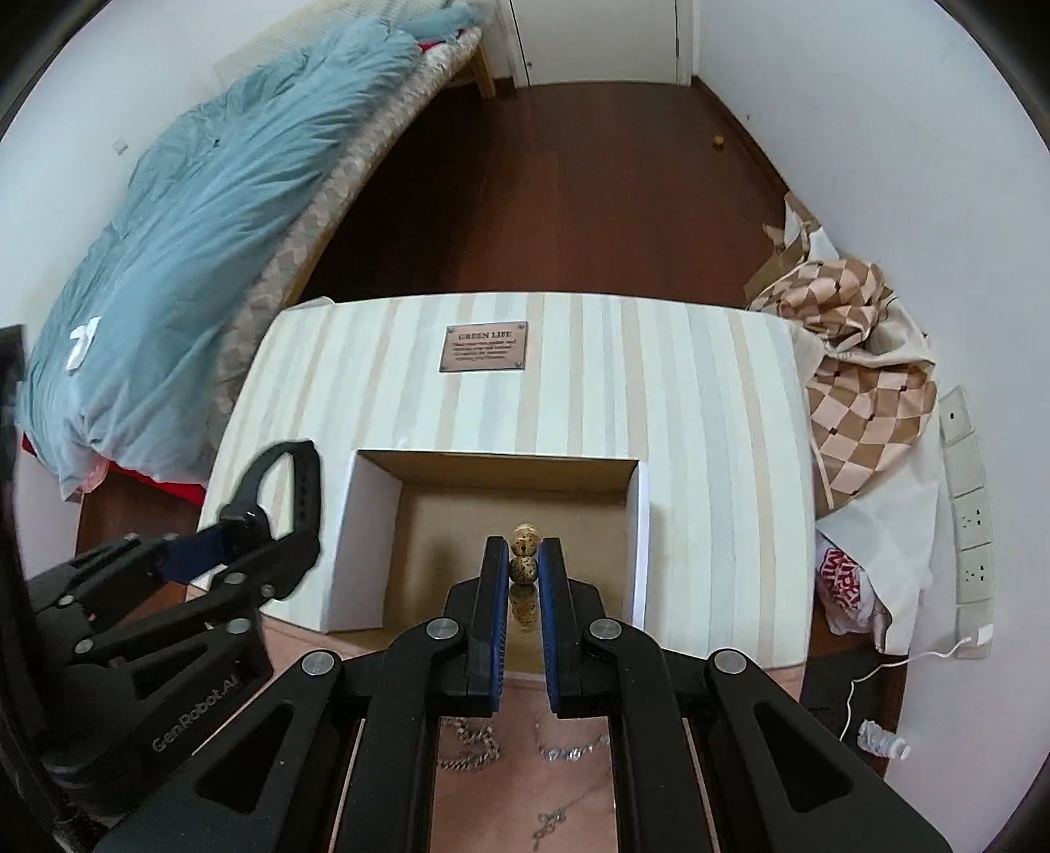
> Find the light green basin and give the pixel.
not in frame
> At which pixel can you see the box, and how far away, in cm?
x=499, y=525, 28.2 cm
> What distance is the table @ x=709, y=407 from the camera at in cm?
28.8 cm
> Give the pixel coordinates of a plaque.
x=484, y=348
